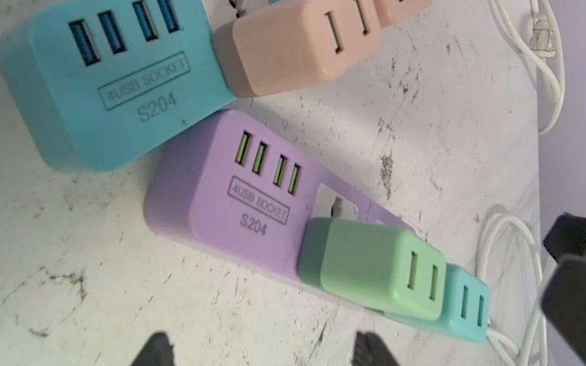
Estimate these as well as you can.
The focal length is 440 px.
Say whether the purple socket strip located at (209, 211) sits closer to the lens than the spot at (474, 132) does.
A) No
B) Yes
B) Yes
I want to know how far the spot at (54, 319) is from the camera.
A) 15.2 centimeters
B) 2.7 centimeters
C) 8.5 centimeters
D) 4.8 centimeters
A) 15.2 centimeters
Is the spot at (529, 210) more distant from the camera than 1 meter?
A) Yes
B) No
B) No
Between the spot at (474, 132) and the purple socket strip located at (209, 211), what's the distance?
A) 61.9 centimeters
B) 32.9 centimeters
B) 32.9 centimeters
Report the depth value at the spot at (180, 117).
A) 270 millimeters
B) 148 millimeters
B) 148 millimeters
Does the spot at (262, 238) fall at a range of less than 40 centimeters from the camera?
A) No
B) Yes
B) Yes
